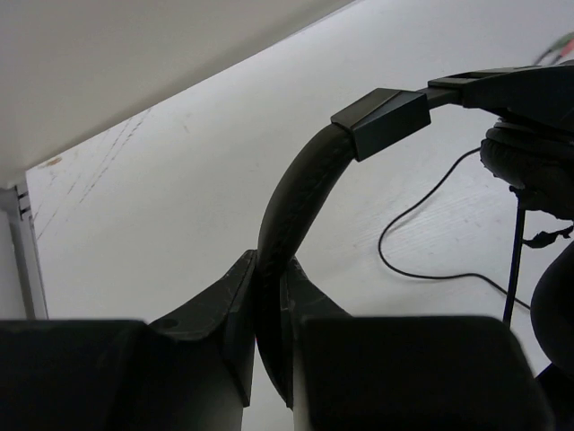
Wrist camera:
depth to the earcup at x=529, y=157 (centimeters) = 11.6
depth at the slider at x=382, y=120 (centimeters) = 9.8
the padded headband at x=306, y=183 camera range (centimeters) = 10.6
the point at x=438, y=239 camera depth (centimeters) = 42.1
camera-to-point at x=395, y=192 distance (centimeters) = 44.5
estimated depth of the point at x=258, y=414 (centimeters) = 42.2
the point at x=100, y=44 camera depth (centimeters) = 44.1
